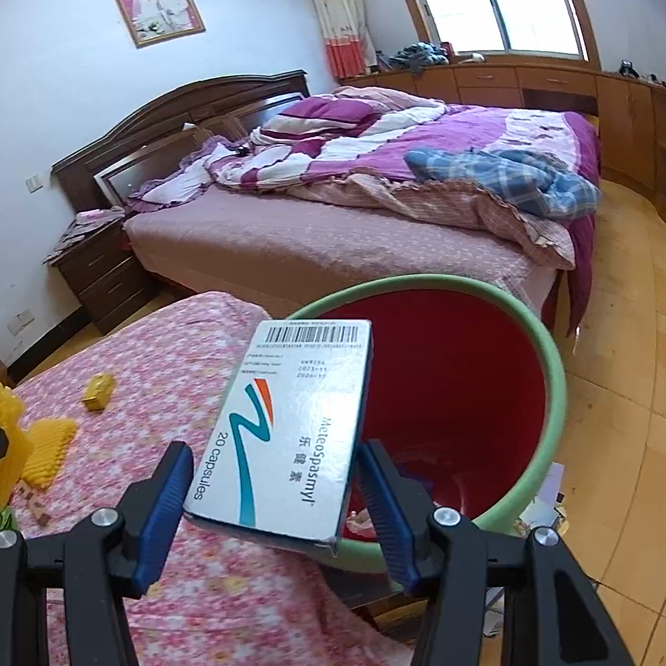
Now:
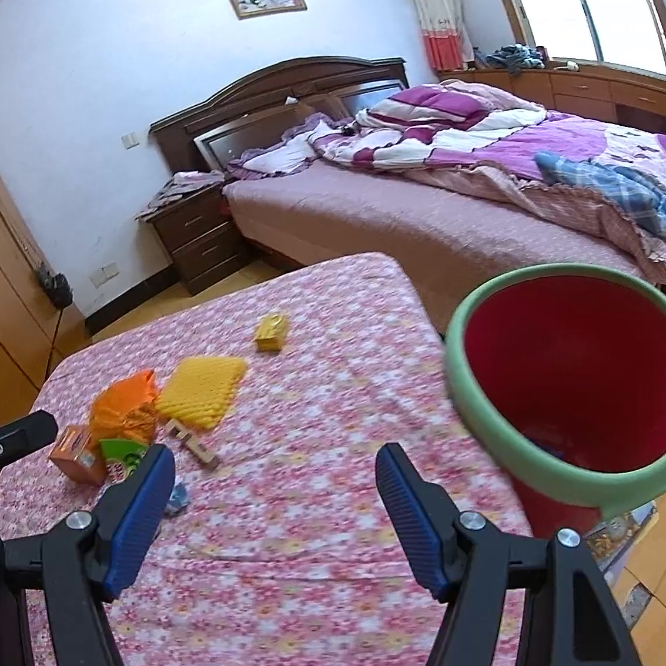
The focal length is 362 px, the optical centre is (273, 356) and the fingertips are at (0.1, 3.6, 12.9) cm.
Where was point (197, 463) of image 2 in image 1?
[35, 519]
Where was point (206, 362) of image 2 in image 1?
[46, 424]
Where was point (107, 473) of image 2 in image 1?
out of view
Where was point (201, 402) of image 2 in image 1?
[38, 463]
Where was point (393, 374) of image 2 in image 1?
[181, 430]
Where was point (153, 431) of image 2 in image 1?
[9, 491]
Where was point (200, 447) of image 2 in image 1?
[35, 504]
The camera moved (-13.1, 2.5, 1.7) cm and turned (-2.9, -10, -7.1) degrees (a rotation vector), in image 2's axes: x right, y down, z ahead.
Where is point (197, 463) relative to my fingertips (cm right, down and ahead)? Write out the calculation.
In image 1: (35, 519)
Lens distortion: too large to triangulate
Depth by eye ≈ 29.5 cm
Right of the camera ≈ -6.5 cm
Down from the camera ≈ 9.1 cm
Offset = (right, down, depth) − fingertips = (-6.5, 9.1, 29.5) − (0.1, 3.6, 12.9) = (-6.6, 5.5, 16.6) cm
Between the fingers? no
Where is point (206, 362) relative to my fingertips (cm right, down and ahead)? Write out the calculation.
In image 1: (46, 424)
Lens distortion: too large to triangulate
Depth by eye ≈ 37.0 cm
Right of the camera ≈ -7.0 cm
Down from the camera ≈ 0.6 cm
Offset = (right, down, depth) − fingertips = (-7.0, 0.6, 37.0) − (0.1, 3.6, 12.9) = (-7.1, -3.0, 24.1) cm
Between the fingers? no
